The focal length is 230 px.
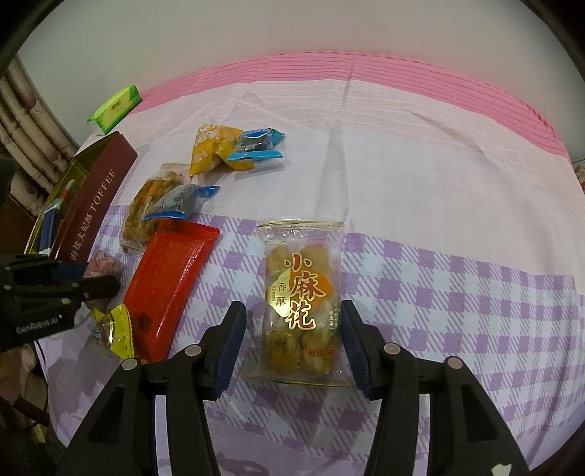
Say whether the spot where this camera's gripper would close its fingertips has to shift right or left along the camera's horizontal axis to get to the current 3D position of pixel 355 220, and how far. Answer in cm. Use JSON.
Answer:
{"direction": "right", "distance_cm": 4.2}

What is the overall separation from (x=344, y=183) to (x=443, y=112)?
189 mm

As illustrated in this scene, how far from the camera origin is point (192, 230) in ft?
0.504

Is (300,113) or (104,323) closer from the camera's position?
(104,323)

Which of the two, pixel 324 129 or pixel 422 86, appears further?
pixel 422 86

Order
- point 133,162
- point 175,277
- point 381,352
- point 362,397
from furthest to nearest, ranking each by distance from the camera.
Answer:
point 133,162, point 175,277, point 362,397, point 381,352

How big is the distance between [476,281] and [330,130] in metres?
0.179

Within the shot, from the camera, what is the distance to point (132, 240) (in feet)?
0.523

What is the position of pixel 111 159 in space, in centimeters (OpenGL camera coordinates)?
(-22.6, 11.2, -19.8)

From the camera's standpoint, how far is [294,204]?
0.528 feet

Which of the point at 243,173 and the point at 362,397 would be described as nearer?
the point at 362,397

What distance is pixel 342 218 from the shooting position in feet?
0.492

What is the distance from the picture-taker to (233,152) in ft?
0.546

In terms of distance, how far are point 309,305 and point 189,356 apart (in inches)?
2.46

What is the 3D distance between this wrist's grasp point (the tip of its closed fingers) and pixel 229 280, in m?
0.047

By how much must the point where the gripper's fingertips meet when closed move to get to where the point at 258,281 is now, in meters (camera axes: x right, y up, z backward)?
(-0.022, 0.016, -0.012)

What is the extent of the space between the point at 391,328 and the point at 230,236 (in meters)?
0.123

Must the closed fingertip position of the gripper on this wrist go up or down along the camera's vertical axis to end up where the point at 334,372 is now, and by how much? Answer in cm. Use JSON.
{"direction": "down", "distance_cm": 2.7}

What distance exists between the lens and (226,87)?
28.4cm

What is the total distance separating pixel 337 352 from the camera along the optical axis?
0.343 ft

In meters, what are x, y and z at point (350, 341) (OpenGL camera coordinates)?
(0.026, -0.040, -0.090)

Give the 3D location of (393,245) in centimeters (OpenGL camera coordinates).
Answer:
(6.6, 0.2, -13.6)

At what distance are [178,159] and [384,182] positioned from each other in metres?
0.210

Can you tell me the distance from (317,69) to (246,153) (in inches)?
9.53

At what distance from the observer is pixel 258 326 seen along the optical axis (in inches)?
5.06

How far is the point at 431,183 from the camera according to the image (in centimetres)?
15.1

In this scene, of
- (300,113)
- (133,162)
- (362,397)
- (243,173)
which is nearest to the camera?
(362,397)
